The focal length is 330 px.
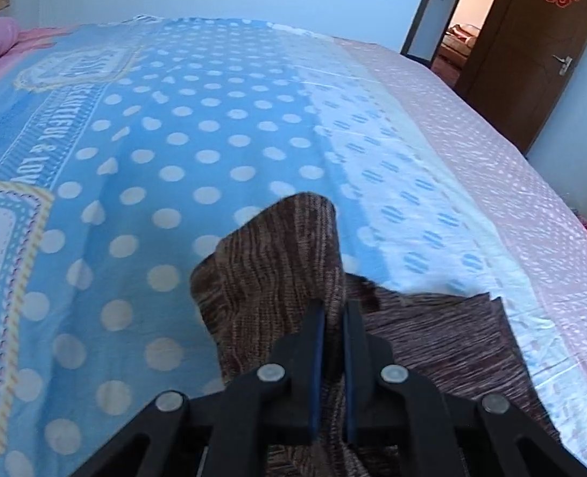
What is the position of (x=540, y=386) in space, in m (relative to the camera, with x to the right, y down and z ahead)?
(0.264, 0.169, 0.257)

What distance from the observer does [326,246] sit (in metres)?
0.133

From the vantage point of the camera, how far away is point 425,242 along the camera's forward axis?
0.376 meters

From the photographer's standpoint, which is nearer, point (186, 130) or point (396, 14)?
point (186, 130)

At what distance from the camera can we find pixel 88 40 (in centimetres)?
67.8

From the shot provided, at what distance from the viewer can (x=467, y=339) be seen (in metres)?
0.279

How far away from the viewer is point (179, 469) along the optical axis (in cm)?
5.5

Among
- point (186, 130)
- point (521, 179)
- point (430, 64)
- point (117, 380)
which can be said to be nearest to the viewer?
point (117, 380)

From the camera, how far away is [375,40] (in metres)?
1.876

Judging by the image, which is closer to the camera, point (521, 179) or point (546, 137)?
point (521, 179)

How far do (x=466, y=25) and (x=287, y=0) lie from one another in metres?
3.440

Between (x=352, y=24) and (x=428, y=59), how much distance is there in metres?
2.502

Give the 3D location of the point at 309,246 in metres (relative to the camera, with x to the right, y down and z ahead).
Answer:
(0.007, 0.003, 0.134)

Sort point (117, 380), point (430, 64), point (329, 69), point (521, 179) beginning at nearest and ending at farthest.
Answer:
1. point (117, 380)
2. point (521, 179)
3. point (329, 69)
4. point (430, 64)

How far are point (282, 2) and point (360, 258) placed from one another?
190.5 centimetres

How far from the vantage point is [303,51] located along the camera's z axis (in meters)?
0.825

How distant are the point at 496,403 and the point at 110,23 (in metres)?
1.279

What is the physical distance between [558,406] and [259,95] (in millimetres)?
654

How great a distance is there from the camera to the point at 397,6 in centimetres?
169.4

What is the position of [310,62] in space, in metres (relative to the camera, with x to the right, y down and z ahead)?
(0.035, -0.448, 0.755)

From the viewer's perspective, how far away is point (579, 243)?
1.529 feet

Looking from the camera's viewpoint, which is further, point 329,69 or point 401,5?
point 401,5

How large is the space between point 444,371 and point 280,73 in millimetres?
643
